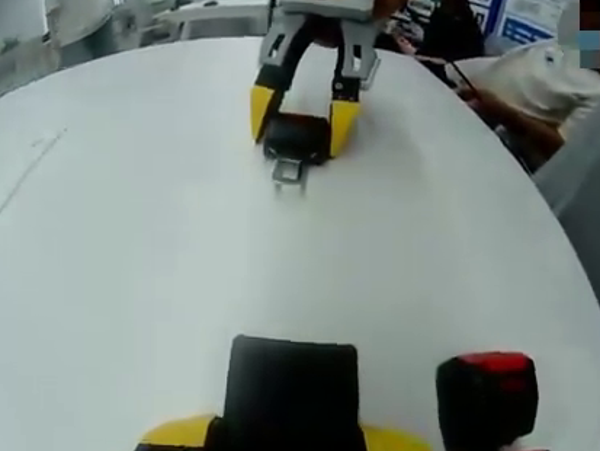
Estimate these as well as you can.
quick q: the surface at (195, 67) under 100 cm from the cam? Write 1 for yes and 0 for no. 1
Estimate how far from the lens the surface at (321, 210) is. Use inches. About 8.3 in
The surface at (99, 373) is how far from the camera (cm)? About 11.6 cm
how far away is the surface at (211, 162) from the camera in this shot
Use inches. About 9.4 in
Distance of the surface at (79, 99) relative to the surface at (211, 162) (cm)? About 33.2 cm
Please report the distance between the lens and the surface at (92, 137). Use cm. About 27.1 cm
